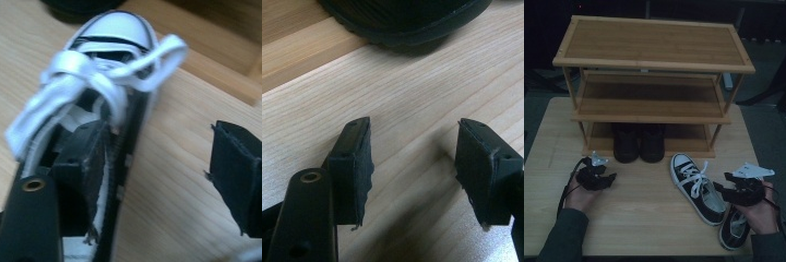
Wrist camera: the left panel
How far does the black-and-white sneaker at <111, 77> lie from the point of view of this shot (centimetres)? 14.5 centimetres.
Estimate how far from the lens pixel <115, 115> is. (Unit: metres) 0.142 metres.
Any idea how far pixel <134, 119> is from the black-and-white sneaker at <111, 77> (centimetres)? 3.7 centimetres.
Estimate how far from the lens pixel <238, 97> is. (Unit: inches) 9.5 inches.
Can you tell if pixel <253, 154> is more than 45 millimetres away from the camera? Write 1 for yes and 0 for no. 1
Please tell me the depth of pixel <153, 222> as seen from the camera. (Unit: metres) 0.182 metres.
